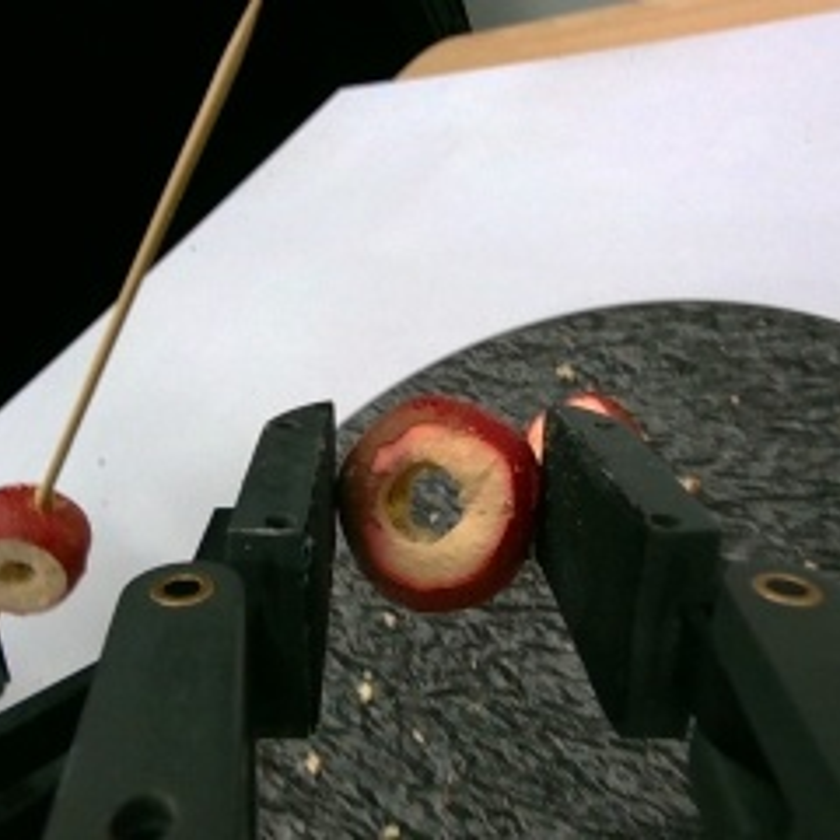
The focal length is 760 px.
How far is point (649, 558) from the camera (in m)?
0.07
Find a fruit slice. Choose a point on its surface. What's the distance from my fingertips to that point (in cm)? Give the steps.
Where the fingertips would meet: at (436, 464), depth ≈ 11.2 cm
Fruit slice: at (435, 442), depth ≈ 8.5 cm
Forward = object depth - fingertip depth = 8.5 - 11.2 = -2.7 cm
Right of the fingertips ≈ -0.2 cm
Down from the fingertips ≈ -0.4 cm
Distance = sqrt(forward^2 + right^2 + down^2) = sqrt((-2.7)^2 + (-0.2)^2 + (-0.4)^2) = 2.7 cm
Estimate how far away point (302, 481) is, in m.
0.09
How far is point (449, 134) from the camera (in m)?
0.43
